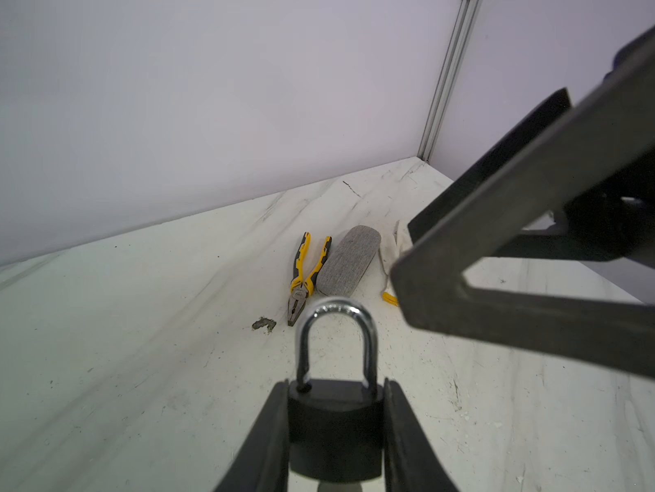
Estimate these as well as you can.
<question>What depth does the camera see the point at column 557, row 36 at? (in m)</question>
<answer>The point at column 557, row 36 sits about 0.502 m away.</answer>
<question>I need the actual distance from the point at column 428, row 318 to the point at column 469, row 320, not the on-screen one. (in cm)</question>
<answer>My estimate is 0.9 cm.</answer>
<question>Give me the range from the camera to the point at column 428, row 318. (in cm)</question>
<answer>Its depth is about 6.4 cm.</answer>
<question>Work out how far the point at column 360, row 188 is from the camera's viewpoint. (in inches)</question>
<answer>Roughly 25.5 in from the viewpoint.</answer>
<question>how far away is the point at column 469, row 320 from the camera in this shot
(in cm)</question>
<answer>It's roughly 5.9 cm from the lens.</answer>
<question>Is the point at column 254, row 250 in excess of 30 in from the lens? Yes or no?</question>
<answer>no</answer>
